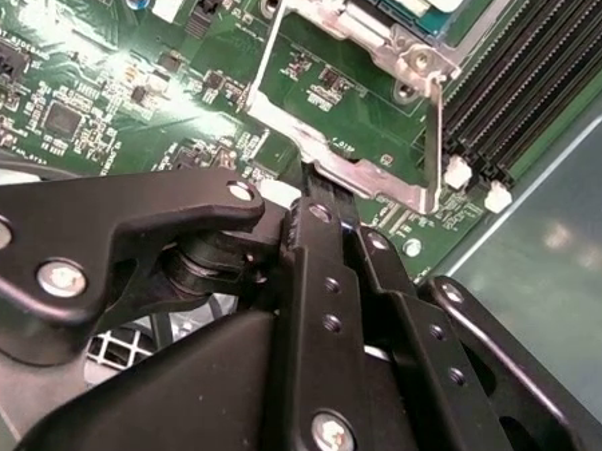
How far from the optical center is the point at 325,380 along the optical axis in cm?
7.2

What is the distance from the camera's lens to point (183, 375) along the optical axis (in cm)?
6.9

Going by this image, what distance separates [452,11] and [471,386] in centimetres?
12.9

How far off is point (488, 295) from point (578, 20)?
0.10m

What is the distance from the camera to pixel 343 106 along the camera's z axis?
0.632 ft

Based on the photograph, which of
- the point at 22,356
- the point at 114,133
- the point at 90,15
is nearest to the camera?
the point at 22,356

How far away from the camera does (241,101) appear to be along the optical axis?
7.39 inches

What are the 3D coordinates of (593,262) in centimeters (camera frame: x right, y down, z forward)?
(9.4, 1.2, 17.3)

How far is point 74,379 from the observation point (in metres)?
0.07

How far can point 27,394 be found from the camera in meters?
0.06

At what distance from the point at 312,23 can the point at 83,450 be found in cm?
15.4

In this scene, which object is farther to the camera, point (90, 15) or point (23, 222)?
point (90, 15)

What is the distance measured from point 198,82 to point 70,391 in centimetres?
13.7

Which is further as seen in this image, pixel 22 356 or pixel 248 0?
pixel 248 0

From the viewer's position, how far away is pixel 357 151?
0.665 feet

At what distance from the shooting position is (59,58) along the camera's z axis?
0.17 metres

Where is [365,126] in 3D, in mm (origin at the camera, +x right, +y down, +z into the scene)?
(24, -37, 198)

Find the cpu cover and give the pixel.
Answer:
(360, 170)
